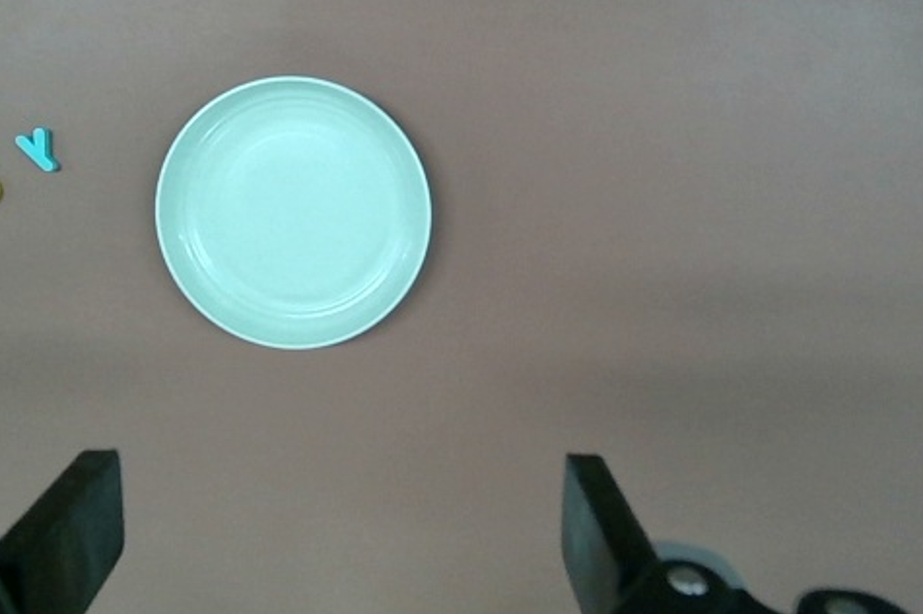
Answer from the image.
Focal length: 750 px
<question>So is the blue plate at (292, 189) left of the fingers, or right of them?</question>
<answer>For the blue plate at (292, 189), it's left.</answer>
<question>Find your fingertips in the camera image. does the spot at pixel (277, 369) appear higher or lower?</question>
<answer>In the camera image, the spot at pixel (277, 369) appears higher than the fingertips.</answer>
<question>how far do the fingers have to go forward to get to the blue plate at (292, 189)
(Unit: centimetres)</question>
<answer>Around 40.4 cm forward.</answer>
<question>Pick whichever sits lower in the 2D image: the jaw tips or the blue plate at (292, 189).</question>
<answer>In the 2D image, the jaw tips appear lower than the blue plate at (292, 189).</answer>
